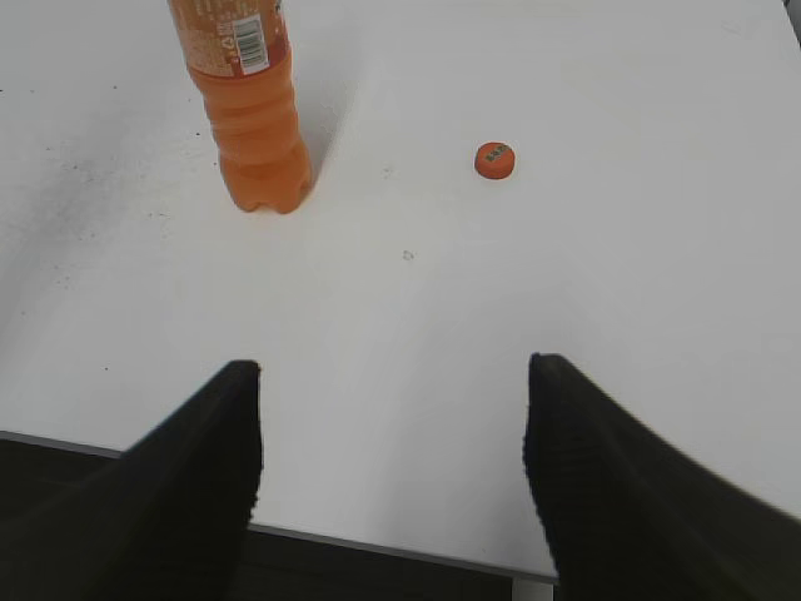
the label at (x=232, y=38) left/right of gripper - left
gripper line to the label at (x=232, y=38), vertical (wrist cam) - 53 mm up
fingertip-to-orange cap distance - 367 mm
remaining stroke from the jaw tips to the label at (x=232, y=38) - 265 mm
